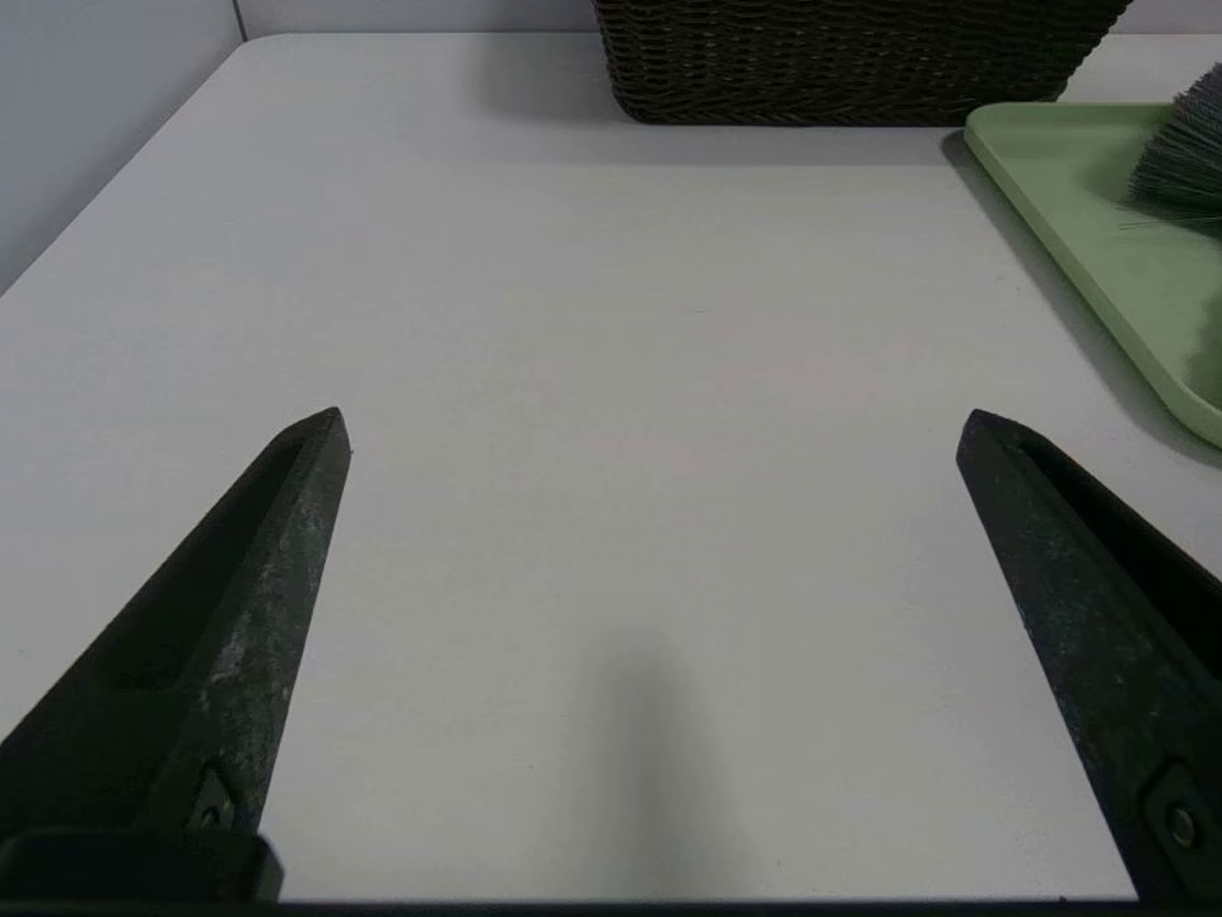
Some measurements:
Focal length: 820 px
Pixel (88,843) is 12.4 centimetres above the tabletop.
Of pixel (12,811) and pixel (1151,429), pixel (1151,429) is lower.
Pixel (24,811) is 12.3 centimetres above the tabletop.
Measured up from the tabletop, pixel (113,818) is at 12.2 centimetres.
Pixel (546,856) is 0.0 centimetres above the tabletop.
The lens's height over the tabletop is 18.6 centimetres.
